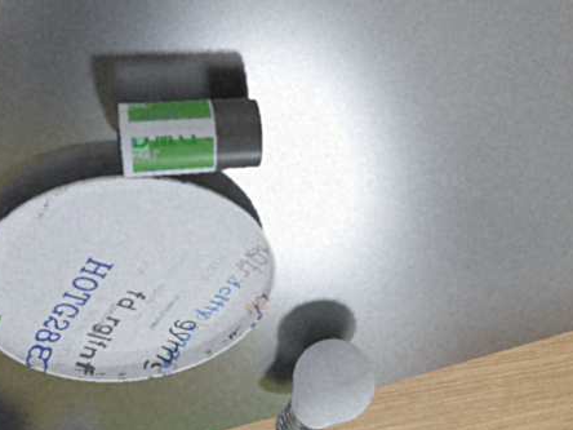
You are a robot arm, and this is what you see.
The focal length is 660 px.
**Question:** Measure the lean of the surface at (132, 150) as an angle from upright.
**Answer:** 70 degrees.

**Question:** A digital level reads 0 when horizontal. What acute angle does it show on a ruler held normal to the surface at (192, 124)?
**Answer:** 35 degrees.

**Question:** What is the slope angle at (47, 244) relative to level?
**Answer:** 0 degrees.

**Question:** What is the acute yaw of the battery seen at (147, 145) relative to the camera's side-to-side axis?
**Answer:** 5 degrees.

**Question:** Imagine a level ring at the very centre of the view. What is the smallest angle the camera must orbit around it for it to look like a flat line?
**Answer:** 45 degrees.

